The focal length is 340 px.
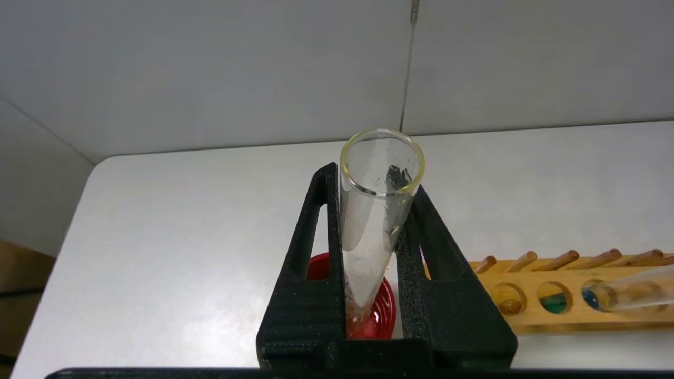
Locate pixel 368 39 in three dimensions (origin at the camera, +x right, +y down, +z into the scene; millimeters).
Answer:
(31, -128, 295)

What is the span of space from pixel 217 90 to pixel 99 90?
122 millimetres

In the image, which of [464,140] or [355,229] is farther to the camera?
[464,140]

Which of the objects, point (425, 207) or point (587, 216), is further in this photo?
point (587, 216)

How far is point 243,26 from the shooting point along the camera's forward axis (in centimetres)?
28.2

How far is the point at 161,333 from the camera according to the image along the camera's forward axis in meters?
0.33

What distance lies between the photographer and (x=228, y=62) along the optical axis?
315mm

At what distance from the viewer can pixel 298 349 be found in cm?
6.7

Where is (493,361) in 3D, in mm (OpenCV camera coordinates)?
(31, 34, 66)

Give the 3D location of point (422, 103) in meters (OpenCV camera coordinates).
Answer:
(0.096, -0.089, 0.364)

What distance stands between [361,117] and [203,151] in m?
0.21

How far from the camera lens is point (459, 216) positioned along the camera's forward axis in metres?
0.35

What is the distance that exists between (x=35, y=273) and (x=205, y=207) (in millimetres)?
1404

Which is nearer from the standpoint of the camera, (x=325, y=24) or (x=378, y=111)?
(x=325, y=24)

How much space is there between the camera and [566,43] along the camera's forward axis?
298 mm

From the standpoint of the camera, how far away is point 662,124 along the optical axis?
0.38m

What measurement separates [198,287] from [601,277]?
1.138 ft

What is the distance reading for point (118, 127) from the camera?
401mm

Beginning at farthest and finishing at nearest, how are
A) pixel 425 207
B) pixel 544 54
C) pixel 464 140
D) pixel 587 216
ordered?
pixel 464 140 > pixel 587 216 > pixel 544 54 > pixel 425 207

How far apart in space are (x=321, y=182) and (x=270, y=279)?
25.2 cm

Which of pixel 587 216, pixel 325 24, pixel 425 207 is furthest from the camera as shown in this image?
pixel 587 216

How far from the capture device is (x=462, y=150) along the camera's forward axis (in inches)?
15.49

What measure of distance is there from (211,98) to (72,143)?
8.68 inches
